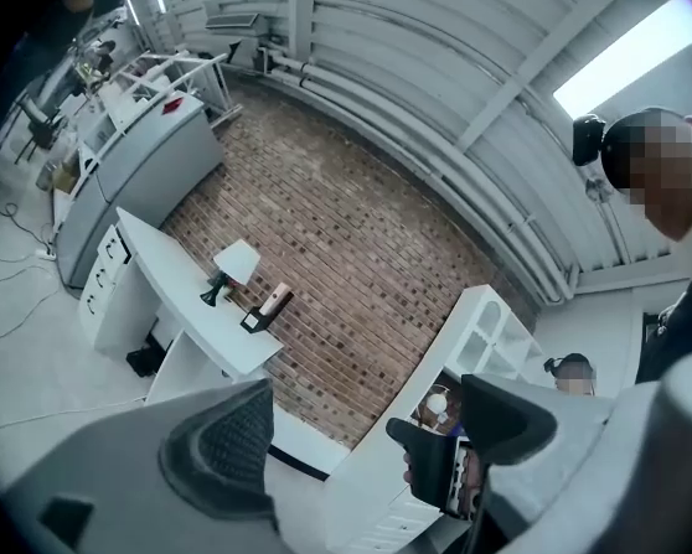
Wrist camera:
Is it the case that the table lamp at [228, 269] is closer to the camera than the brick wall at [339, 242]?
Yes
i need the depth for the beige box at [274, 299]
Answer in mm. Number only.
973
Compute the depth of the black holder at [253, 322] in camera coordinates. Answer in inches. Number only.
36.5
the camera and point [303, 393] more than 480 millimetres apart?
Yes
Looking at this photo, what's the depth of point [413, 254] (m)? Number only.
1.355
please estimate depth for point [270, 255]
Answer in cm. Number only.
125.5
